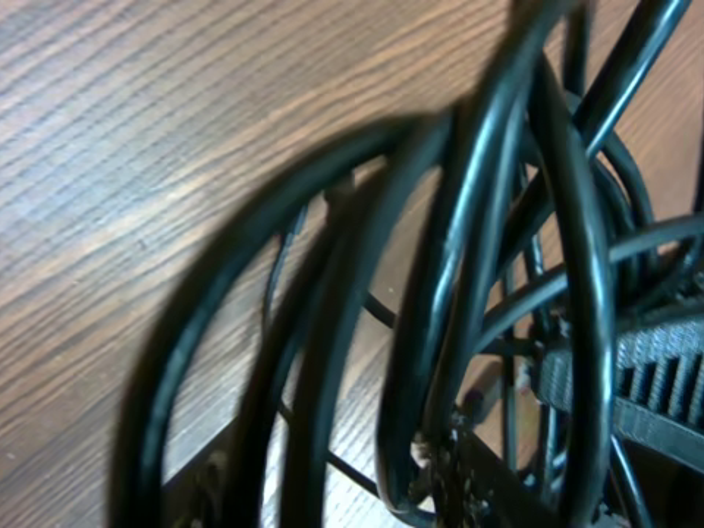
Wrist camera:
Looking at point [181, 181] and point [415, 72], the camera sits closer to point [181, 181].
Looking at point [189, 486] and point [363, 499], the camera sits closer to point [189, 486].
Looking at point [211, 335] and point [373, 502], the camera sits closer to point [211, 335].
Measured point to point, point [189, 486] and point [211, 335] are 21.8 cm apart.
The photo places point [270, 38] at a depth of 29.7 cm.
